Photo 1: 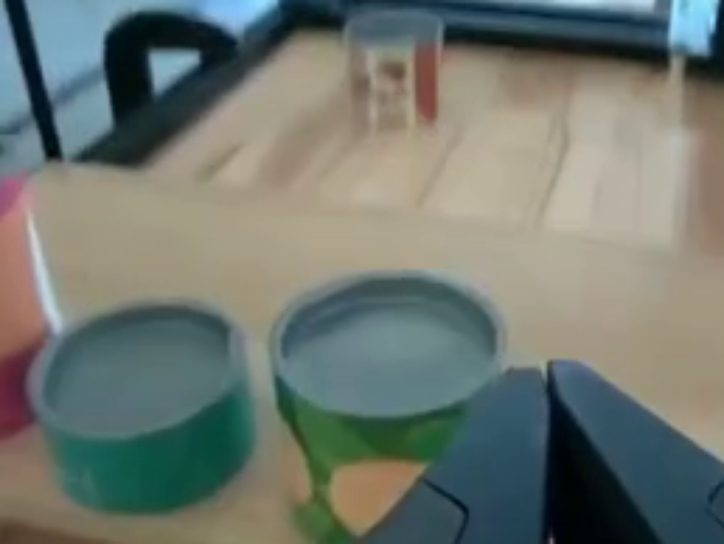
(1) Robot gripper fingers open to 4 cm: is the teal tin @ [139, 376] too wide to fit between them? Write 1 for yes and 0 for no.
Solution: 1
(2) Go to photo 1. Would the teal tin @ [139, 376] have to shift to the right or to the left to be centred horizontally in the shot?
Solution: right
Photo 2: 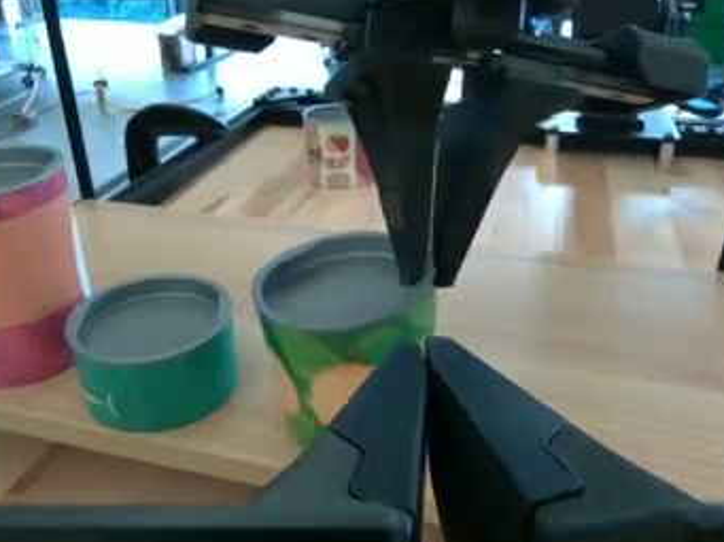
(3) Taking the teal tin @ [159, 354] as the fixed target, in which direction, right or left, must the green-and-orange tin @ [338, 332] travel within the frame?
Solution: left
